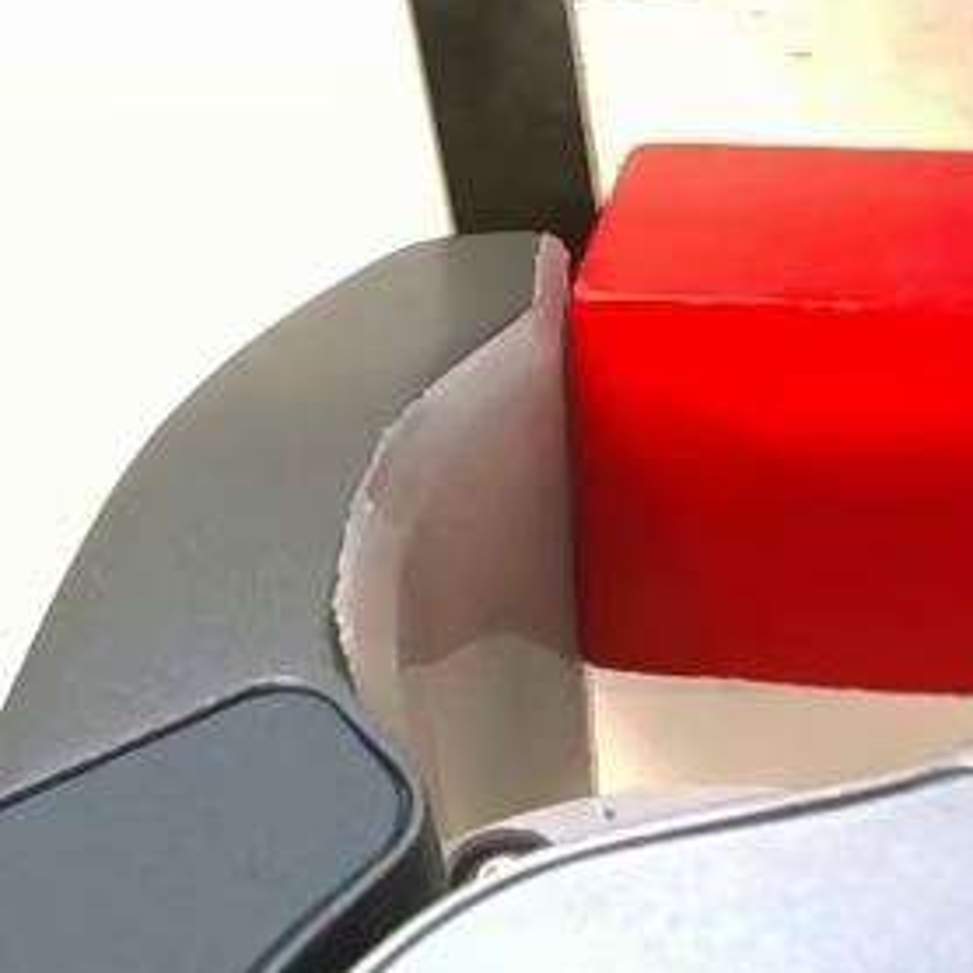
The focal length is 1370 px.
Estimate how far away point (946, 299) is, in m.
0.11
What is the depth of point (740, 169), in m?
0.14
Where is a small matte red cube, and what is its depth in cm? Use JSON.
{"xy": [813, 330], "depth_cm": 11.3}
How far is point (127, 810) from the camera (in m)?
0.07
